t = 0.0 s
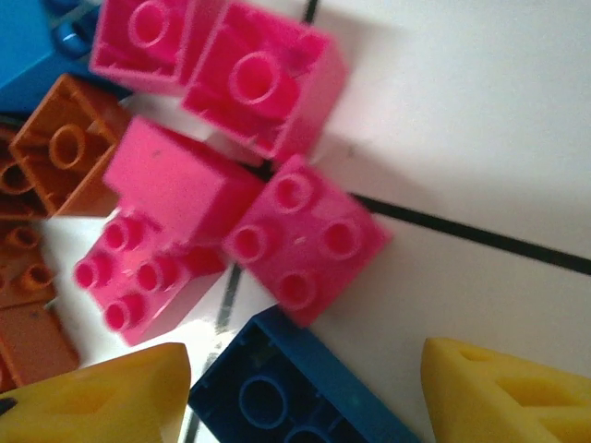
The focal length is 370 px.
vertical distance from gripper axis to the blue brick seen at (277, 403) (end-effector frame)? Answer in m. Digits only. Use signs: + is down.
+0.014
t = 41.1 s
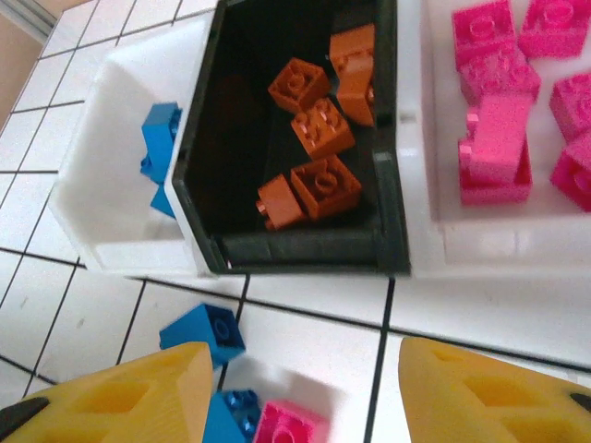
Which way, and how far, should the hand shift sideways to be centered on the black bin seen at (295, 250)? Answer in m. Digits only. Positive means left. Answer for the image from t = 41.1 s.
+0.002
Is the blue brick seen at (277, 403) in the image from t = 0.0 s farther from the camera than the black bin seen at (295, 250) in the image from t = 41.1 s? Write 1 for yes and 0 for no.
0
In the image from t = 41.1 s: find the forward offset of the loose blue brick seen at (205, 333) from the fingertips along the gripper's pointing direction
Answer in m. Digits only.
0.099
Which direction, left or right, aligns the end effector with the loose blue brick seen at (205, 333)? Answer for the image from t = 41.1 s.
left
